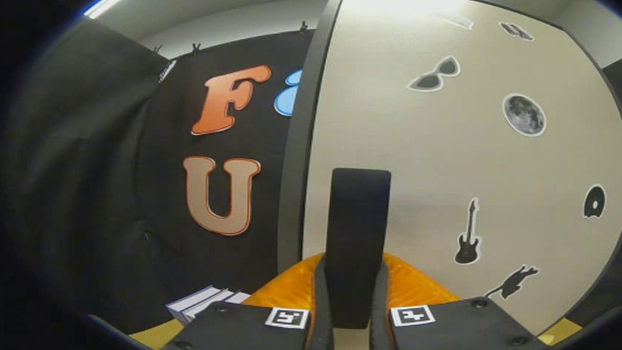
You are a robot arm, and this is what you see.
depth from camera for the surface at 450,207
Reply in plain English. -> Looks like 16.8 centimetres.
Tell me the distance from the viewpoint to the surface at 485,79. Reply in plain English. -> It's roughly 17.4 centimetres from the lens.
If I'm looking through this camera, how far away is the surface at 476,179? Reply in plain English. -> Close to 16.5 centimetres.
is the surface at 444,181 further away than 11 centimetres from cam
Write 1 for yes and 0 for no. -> 1
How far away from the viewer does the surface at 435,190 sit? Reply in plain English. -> Close to 17.3 centimetres.
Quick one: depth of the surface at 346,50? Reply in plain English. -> Somewhere near 20.8 centimetres.
